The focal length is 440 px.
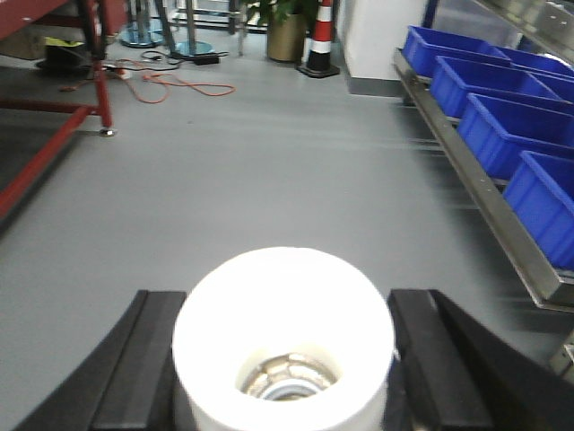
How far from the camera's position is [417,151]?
2335 millimetres

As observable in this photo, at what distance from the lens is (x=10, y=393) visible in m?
1.17

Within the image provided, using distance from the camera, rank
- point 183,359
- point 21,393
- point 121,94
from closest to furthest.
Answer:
point 183,359
point 21,393
point 121,94

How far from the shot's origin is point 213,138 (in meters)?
2.31

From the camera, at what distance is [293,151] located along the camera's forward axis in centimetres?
225.6

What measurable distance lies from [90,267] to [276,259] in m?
1.59

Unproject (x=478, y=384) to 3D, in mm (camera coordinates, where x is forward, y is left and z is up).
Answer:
(91, -39, -37)

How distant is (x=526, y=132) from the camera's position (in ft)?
6.09

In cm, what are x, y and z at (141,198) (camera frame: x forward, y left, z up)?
(186.8, 61.2, 0.9)

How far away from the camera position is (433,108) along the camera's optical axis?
2.06 meters

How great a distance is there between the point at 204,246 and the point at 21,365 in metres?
0.67

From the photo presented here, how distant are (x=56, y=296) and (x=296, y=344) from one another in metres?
1.53

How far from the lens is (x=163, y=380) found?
0.10 meters

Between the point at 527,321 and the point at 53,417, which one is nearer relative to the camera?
the point at 53,417

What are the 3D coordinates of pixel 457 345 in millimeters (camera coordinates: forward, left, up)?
(99, -37, -32)

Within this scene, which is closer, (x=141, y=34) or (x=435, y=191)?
(x=435, y=191)

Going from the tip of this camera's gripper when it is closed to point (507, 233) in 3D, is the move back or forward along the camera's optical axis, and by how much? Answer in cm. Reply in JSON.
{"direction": "forward", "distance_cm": 128.7}

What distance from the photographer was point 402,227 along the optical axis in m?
1.83

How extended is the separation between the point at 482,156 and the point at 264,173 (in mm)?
934

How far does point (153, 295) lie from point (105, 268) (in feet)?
5.15

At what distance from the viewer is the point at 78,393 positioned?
74 mm

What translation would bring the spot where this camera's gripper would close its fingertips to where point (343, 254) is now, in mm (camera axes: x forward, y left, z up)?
(1549, -208, -171)

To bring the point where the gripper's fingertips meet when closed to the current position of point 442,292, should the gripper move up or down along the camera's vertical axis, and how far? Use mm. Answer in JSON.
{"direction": "down", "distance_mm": 290}

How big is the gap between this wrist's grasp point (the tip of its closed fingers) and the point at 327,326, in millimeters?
13

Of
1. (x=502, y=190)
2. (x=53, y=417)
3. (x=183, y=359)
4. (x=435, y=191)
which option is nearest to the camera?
(x=53, y=417)

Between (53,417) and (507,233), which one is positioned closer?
(53,417)

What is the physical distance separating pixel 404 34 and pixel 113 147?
5.887 feet
